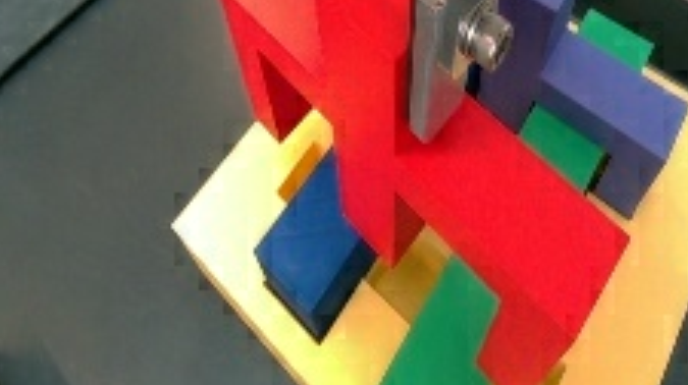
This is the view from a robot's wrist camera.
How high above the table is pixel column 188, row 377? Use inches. Approximately 0.0 inches.
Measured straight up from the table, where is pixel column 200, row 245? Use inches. Approximately 2.1 inches.
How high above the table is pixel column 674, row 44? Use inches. Approximately 0.7 inches.
